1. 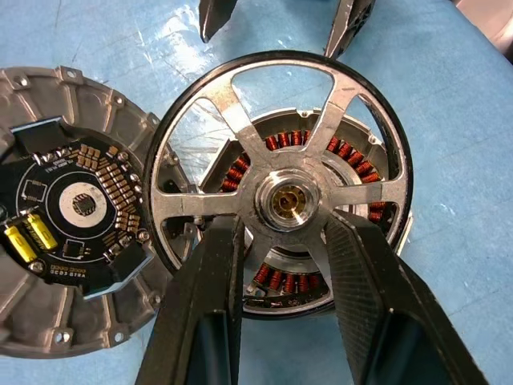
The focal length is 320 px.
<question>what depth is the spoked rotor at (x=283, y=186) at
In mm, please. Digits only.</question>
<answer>95</answer>
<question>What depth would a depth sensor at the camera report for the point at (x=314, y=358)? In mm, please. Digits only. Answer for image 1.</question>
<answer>151</answer>
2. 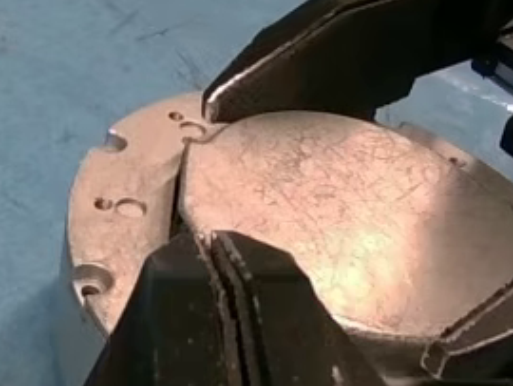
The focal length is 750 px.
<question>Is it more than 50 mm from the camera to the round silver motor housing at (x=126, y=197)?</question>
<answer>yes</answer>
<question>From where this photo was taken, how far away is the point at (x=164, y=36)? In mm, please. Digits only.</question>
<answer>256</answer>
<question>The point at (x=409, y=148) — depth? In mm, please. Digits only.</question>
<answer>141</answer>
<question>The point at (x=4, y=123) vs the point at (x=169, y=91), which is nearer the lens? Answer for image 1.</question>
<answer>point at (x=4, y=123)</answer>
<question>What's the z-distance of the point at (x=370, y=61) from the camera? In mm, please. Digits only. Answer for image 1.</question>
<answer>212</answer>
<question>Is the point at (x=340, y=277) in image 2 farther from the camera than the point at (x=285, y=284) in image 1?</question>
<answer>no</answer>
